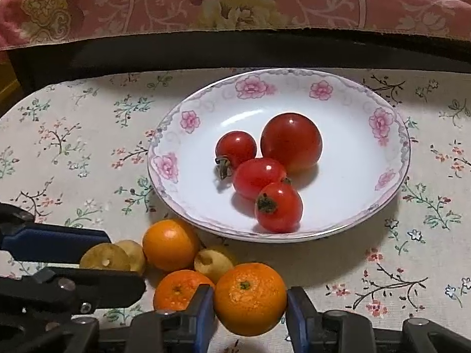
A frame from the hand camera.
Operator: Which way, left or right, should you tell someone standing behind the camera and facing the same way to turn so the flowered white plate at (361, 170) is straight ahead?
Robot: right
Operator: Which side of the tangerine at (251, 293) is the mandarin at (170, 243) not on, right or left?
Robot: right
Operator: If you crop this photo from the top edge downward, is the tangerine at (251, 293) the last of the two to be cut away, compared with the large tomato at (291, 138)?
Robot: yes
Operator: To pass between the mandarin at (170, 243) and the large tomato at (291, 138) without going around either, which side of the large tomato at (291, 138) should the fingers skim past, left or right?
Robot: left
